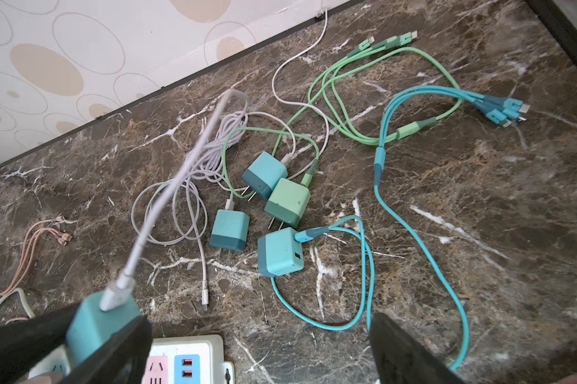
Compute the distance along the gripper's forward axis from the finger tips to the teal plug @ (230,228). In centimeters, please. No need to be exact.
17 centimeters
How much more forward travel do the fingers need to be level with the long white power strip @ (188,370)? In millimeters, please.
77 millimeters
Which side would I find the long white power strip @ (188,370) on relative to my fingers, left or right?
Left
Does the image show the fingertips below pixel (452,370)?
No
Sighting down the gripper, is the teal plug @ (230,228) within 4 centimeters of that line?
No
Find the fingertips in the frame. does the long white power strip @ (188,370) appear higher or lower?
Lower
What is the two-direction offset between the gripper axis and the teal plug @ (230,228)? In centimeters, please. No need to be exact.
Left: 3 centimeters, down: 7 centimeters
